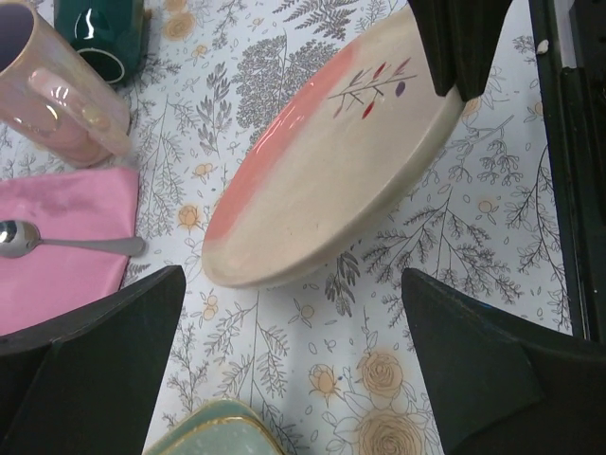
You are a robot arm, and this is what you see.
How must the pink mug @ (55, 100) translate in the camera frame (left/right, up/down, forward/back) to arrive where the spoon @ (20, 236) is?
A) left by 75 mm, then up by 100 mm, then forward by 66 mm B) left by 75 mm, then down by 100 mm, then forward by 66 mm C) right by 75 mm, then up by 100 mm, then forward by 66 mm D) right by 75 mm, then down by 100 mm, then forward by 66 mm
B) left by 75 mm, then down by 100 mm, then forward by 66 mm
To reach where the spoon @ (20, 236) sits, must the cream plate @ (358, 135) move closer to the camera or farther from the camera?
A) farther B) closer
A) farther
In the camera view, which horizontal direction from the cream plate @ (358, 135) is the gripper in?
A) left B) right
A) left
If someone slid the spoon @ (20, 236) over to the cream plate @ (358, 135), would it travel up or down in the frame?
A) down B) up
B) up
